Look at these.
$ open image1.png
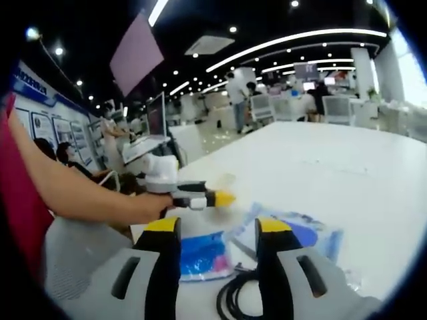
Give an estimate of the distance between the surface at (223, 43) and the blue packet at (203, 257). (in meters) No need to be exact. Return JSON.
{"value_m": 3.8}
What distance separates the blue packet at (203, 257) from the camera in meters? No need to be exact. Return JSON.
{"value_m": 0.2}
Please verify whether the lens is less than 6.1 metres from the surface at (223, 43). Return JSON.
{"value": true}
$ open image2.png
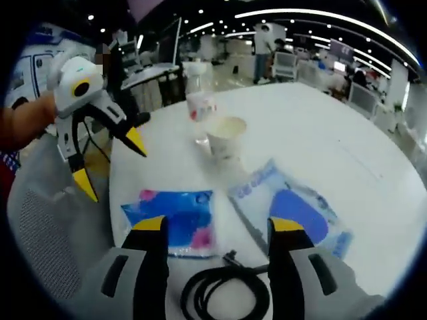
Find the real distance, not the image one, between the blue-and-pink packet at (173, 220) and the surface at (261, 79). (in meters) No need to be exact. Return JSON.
{"value_m": 3.6}
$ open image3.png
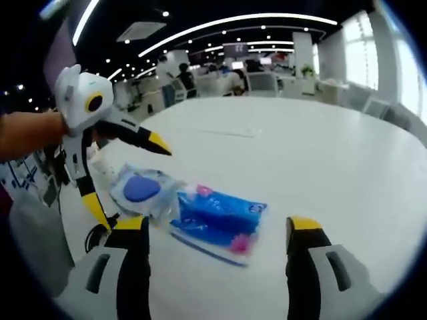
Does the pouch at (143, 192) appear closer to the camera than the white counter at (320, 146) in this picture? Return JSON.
{"value": true}
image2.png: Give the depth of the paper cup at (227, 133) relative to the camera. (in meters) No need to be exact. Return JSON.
{"value_m": 0.2}
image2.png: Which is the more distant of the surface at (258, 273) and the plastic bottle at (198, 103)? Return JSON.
{"value": "plastic bottle at (198, 103)"}
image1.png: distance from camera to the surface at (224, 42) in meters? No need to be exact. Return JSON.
{"value_m": 2.6}
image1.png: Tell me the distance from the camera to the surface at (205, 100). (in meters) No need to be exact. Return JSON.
{"value_m": 5.2}
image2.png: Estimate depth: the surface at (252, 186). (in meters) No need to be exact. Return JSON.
{"value_m": 0.2}
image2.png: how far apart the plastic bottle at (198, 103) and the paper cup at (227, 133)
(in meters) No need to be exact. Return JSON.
{"value_m": 0.1}
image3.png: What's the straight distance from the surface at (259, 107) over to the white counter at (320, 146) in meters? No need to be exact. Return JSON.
{"value_m": 0.4}
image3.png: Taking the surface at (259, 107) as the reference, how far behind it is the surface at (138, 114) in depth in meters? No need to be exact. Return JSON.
{"value_m": 3.6}
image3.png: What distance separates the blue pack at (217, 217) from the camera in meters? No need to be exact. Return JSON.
{"value_m": 0.2}
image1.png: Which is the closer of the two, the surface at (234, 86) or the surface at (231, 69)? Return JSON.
{"value": "surface at (234, 86)"}
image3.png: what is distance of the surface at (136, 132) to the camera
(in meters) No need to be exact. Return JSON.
{"value_m": 0.2}
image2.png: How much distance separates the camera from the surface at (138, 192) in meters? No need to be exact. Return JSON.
{"value_m": 0.2}
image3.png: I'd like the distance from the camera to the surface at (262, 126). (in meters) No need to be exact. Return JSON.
{"value_m": 0.5}
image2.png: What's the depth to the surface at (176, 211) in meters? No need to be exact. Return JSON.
{"value_m": 0.2}
